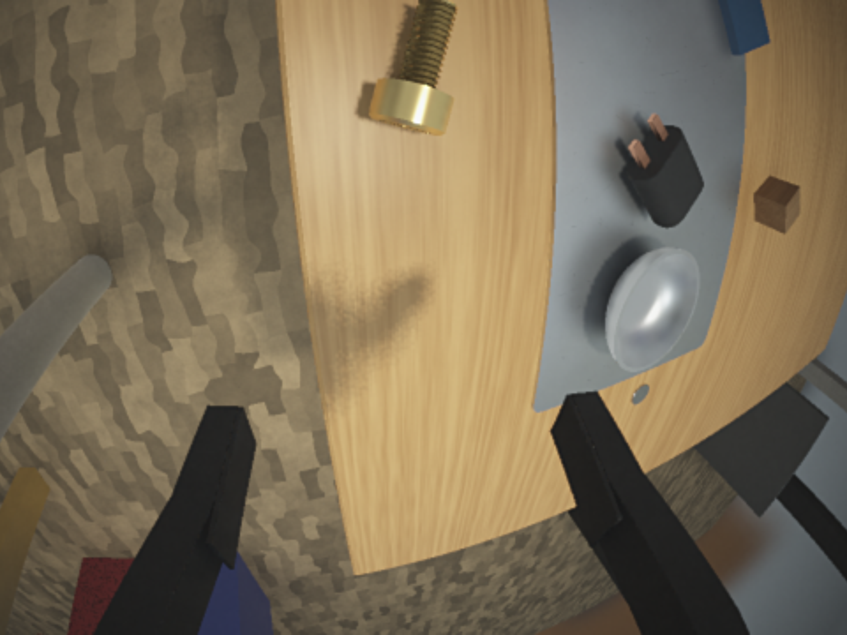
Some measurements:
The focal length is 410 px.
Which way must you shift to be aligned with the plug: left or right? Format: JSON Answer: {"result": "right"}
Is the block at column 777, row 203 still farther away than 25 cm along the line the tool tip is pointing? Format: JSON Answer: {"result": false}
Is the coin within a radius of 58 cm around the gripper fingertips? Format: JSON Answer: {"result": true}
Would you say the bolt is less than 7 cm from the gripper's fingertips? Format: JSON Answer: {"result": false}
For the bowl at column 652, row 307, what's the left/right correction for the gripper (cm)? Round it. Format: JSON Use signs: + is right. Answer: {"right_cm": 19}
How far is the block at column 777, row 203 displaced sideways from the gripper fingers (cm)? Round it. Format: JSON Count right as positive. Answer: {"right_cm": 32}
